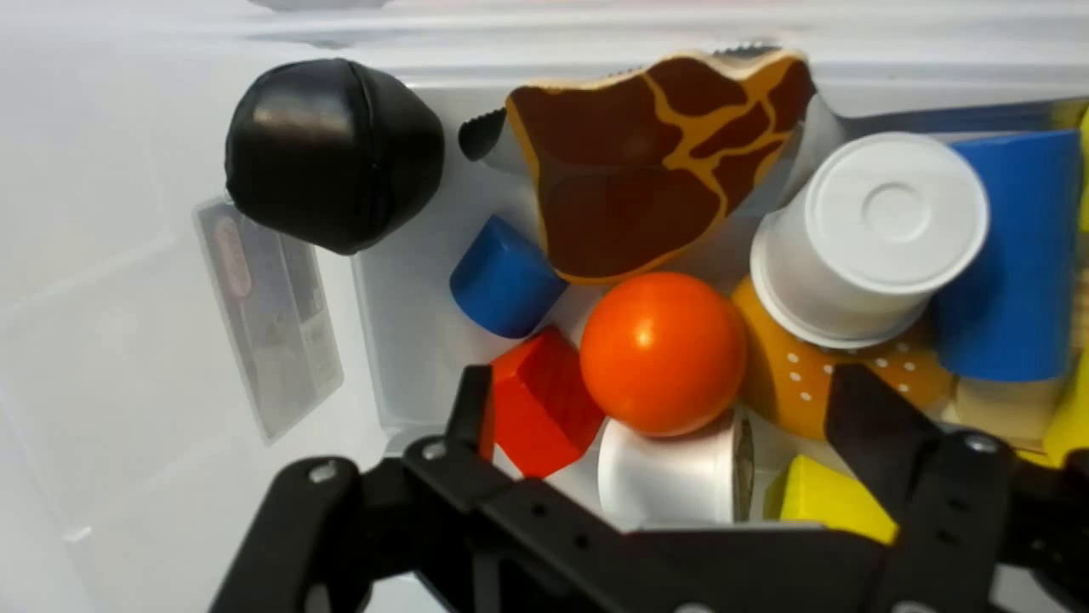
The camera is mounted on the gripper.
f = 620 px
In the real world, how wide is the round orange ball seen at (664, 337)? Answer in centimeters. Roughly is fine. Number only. 5
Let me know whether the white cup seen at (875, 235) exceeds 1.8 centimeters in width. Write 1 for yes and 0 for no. 1
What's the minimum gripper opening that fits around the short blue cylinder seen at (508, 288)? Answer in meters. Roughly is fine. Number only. 0.03
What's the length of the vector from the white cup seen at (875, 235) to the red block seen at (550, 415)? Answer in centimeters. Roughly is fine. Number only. 11
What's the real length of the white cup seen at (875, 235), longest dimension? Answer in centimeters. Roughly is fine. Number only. 6
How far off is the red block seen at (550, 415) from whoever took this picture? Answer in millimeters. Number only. 204
